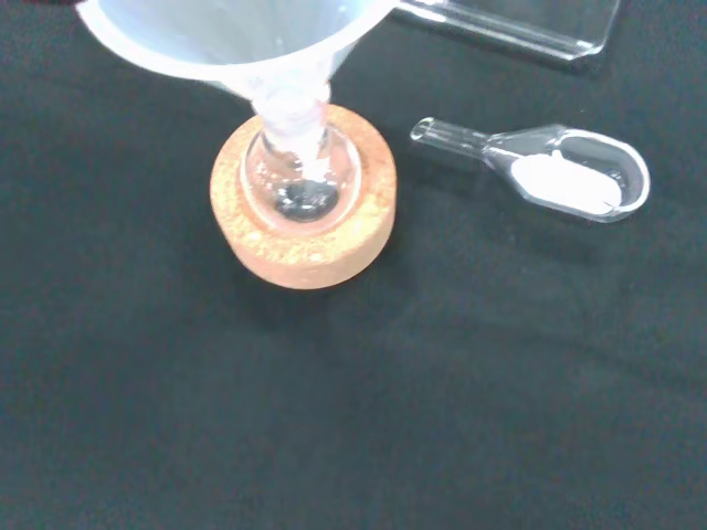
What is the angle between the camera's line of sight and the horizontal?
68°

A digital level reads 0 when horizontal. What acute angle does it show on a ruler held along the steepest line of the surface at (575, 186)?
17°

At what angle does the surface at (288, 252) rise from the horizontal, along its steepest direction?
1°

